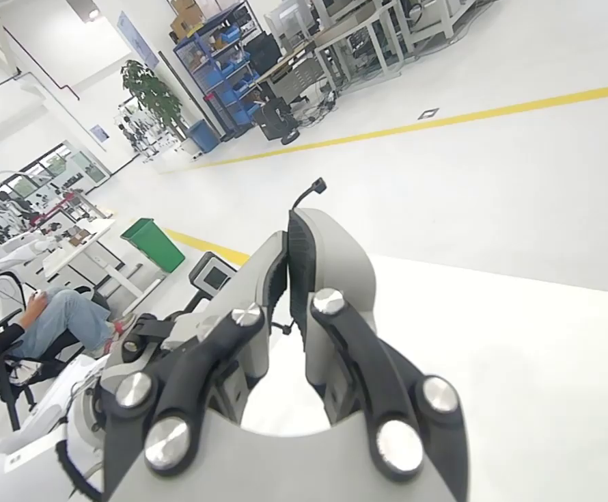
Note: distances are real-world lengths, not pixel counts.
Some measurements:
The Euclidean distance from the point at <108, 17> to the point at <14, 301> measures 16.3 ft.
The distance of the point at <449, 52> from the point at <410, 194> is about 7.0 ft.
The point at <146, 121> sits 18.1 ft from the camera.
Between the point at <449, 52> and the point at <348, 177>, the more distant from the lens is the point at <449, 52>.
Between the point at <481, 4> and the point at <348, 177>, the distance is 9.9 ft.
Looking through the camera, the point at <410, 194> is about 5.7 ft away.
